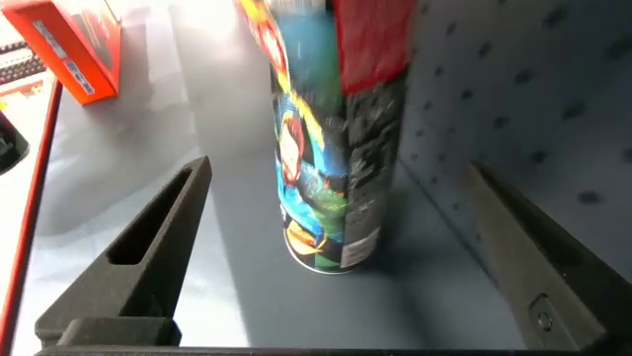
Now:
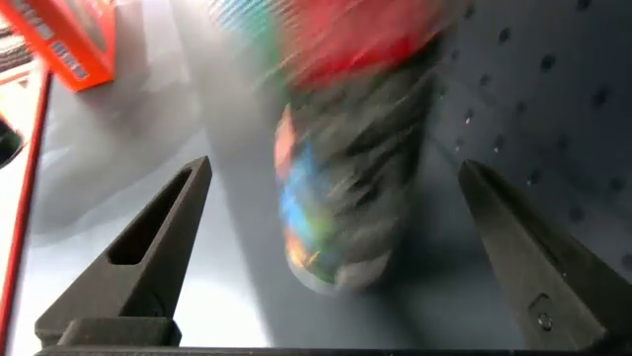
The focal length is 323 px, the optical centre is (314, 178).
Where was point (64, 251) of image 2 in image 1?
[69, 253]
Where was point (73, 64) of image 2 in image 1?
[81, 80]
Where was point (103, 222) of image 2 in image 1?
[106, 227]
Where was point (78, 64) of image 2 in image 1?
[85, 80]
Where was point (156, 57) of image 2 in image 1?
[157, 78]
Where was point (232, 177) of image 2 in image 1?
[226, 188]
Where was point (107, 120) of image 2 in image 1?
[110, 133]
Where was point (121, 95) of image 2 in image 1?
[125, 110]
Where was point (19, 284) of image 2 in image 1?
[26, 283]
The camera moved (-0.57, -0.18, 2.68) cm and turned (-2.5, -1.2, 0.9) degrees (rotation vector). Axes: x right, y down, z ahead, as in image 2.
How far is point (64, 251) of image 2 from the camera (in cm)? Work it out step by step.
Same point in image 1: (69, 253)
Lens distortion: small
Without the rotation = (69, 253) rotated by (2.5, 1.2, -0.9) degrees = (83, 241)
Parallax in x = 83 − 64 = 19 px
Pixels from centre = 83 − 314 = -231 px
Depth = (focal length × move right − pixels from centre × move ahead) / parallax = (323 × (-0.57) − (-231) × 2.68) / 19 = (-184.11 − (-619.08)) / 19 = 434.97 / 19 = 22.9 cm
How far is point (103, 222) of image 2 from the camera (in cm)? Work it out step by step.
Same point in image 1: (106, 227)
Lens distortion: small
Without the rotation = (106, 227) rotated by (2.5, 1.2, -0.9) degrees = (117, 215)
Parallax in x = 117 − 103 = 14 px
Pixels from centre = 117 − 314 = -197 px
Depth = (focal length × move right − pixels from centre × move ahead) / parallax = (323 × (-0.57) − (-197) × 2.68) / 14 = (-184.11 − (-527.96)) / 14 = 343.85 / 14 = 24.6 cm
